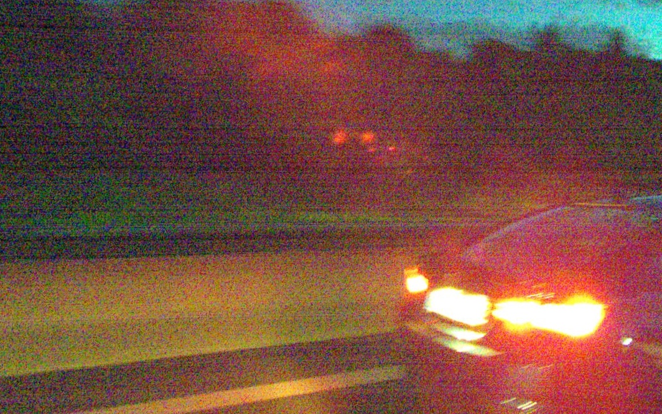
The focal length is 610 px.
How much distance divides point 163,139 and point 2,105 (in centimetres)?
702

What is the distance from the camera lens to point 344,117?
37.4 metres

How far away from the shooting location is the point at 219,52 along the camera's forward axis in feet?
116

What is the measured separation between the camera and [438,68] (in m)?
46.1

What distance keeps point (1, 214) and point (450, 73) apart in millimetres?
32686

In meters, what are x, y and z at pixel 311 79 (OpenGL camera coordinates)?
(-1.15, 7.79, -39.59)

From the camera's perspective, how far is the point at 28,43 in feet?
113

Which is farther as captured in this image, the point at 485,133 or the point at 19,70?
the point at 485,133

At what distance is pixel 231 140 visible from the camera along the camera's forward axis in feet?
105

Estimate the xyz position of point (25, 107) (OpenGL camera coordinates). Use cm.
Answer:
(-1184, 382, -2644)

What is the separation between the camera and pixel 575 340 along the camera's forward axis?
2.46 meters

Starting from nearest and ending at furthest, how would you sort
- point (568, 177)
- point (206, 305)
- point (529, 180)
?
point (206, 305) → point (529, 180) → point (568, 177)

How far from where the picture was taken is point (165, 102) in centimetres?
3158

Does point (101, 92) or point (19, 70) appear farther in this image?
point (19, 70)

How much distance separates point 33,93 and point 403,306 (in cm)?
2755

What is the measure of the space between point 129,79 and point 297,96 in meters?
10.6

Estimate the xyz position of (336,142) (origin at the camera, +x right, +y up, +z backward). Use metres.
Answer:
(0.39, 3.12, -30.96)

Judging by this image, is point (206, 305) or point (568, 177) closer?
point (206, 305)

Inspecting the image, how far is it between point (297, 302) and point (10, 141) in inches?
1105

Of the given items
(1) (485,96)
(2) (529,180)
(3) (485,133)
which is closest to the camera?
(2) (529,180)

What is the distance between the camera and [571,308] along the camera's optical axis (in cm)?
261

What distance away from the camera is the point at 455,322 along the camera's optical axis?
2308mm

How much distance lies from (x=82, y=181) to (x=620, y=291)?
27.1 m
